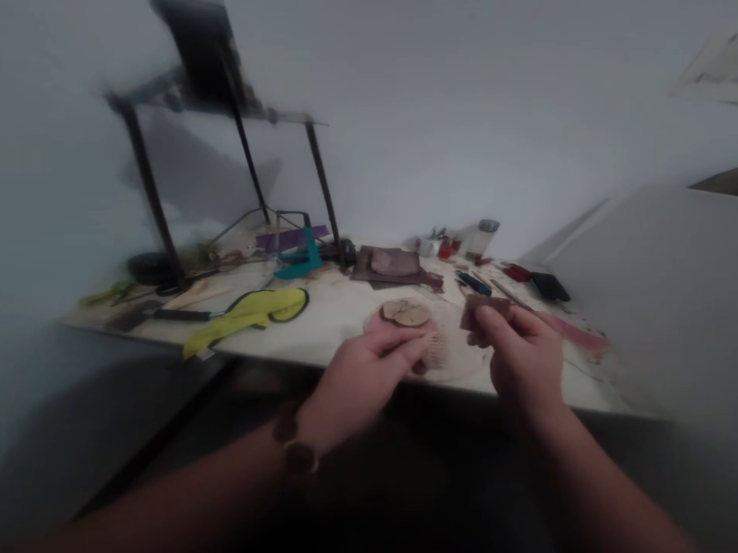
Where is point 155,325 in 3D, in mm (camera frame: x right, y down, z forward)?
(-424, 129, 539)

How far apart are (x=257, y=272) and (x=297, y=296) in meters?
0.205

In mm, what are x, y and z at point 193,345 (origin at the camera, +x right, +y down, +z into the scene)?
(-328, 172, 501)

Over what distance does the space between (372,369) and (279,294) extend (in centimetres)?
43.8

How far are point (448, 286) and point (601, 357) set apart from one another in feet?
1.379

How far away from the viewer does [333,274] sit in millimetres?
739

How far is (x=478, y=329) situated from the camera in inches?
9.97

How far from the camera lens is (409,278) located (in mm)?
741

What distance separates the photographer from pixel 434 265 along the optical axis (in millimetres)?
824

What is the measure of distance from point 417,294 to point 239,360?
2.795 feet

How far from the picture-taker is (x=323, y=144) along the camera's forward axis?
48.09 inches

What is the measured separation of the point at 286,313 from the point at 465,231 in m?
0.736

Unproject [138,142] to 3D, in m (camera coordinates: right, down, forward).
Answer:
(-0.354, -0.276, 0.415)

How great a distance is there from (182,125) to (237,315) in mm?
732

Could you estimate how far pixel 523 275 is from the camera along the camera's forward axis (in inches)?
30.15

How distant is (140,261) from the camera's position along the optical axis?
627 mm

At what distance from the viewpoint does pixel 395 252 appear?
88.3 centimetres

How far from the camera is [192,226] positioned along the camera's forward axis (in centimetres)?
75.5
